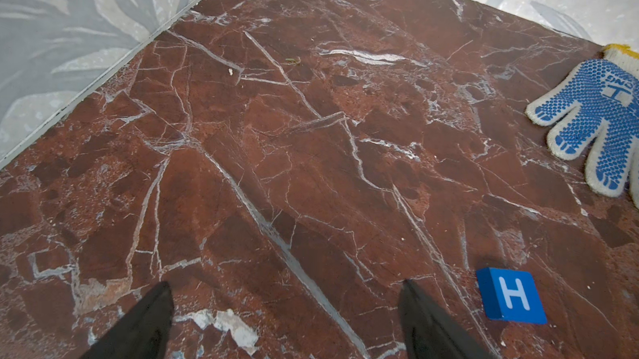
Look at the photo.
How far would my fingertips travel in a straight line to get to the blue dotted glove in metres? Around 0.410 meters.
